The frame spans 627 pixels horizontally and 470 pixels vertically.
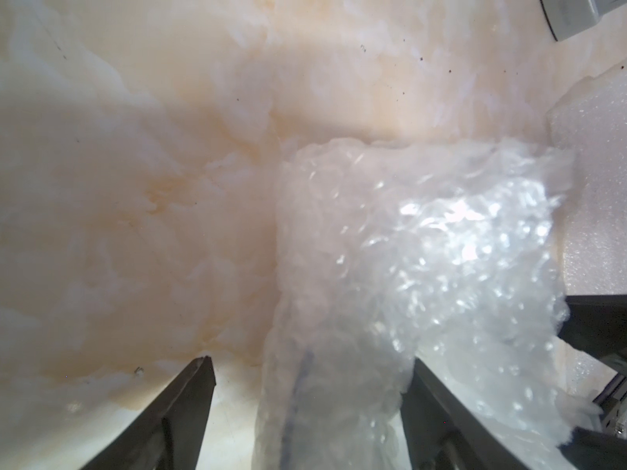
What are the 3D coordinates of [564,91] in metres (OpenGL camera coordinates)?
(0.220, 0.119, -0.239)

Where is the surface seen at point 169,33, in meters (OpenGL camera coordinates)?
(-0.051, 0.066, -0.088)

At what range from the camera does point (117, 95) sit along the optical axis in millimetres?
83

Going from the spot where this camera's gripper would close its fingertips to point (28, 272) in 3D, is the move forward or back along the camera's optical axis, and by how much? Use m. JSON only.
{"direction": "back", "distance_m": 0.020}

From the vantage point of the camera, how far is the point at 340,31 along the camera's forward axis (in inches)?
4.78

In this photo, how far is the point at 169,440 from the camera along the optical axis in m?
0.067

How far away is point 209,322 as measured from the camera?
106 mm

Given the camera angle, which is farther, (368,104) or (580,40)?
(580,40)

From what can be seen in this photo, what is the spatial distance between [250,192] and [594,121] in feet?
1.184

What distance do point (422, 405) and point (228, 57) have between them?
130 mm

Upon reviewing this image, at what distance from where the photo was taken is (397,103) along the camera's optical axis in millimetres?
143

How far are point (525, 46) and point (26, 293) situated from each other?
0.314 metres

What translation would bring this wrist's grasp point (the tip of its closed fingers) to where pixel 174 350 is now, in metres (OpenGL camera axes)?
(-0.049, 0.006, -0.004)

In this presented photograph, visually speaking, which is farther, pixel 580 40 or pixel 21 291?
pixel 580 40

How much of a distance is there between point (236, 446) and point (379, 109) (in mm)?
166

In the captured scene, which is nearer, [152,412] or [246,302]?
[152,412]

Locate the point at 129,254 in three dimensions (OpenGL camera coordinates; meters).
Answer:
(-0.065, -0.006, -0.089)

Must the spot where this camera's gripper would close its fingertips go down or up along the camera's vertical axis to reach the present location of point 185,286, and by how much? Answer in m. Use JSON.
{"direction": "up", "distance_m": 0.030}

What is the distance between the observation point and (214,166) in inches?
3.95

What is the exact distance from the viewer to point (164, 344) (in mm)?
98

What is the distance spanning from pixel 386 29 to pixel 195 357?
17.0cm

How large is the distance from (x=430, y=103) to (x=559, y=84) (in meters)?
0.169

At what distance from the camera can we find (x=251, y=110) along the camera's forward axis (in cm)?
10.5

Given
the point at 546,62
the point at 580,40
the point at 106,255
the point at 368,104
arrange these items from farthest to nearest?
1. the point at 580,40
2. the point at 546,62
3. the point at 368,104
4. the point at 106,255

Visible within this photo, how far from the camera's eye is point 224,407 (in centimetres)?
11.3

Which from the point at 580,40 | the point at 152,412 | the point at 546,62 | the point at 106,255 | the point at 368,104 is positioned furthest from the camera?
the point at 580,40

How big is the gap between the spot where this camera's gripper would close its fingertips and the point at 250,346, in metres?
0.031
